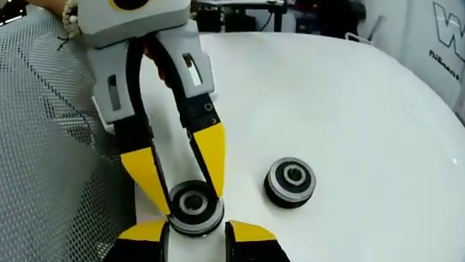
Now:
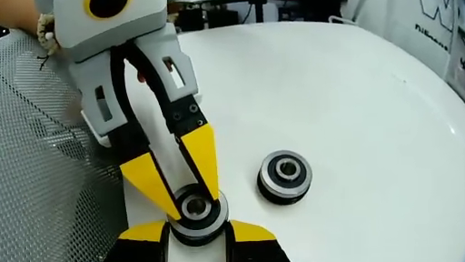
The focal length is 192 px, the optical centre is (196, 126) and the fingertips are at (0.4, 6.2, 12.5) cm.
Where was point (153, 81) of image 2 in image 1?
[170, 75]
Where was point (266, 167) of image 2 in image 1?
[274, 171]
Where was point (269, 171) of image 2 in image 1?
[276, 175]
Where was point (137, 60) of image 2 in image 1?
[157, 53]
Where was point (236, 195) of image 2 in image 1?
[241, 195]
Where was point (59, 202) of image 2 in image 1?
[65, 184]
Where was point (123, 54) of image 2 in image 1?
[143, 45]
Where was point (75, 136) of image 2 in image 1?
[86, 121]
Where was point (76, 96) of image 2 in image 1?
[90, 82]
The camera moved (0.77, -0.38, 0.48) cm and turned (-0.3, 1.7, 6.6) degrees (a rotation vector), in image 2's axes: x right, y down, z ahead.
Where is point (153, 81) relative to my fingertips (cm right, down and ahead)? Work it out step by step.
In image 1: (170, 75)
Lens distortion: too large to triangulate
Estimated depth ≈ 13.3 cm
Right of the camera ≈ -3.2 cm
Down from the camera ≈ -3.3 cm
Offset = (right, down, depth) - fingertips = (-3.2, -3.3, 13.3) - (0.4, 6.2, 12.5) = (-3.6, -9.5, 0.8) cm
Would closing now pinch that exact spot? no
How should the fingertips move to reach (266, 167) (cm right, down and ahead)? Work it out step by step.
In image 1: (274, 171)
Lens distortion: small
Corrected for the turn = (274, 171) rotated by (0.3, -1.7, -6.6) degrees = (272, 161)
Shift in x = 272 - 266 = 6 px, too small to triangulate
Estimated depth ≈ 13.5 cm
Right of the camera ≈ 5.2 cm
Down from the camera ≈ 3.1 cm
Offset = (right, down, depth) - fingertips = (5.2, 3.1, 13.5) - (0.4, 6.2, 12.5) = (4.8, -3.1, 1.0) cm
Would closing now pinch that exact spot? no
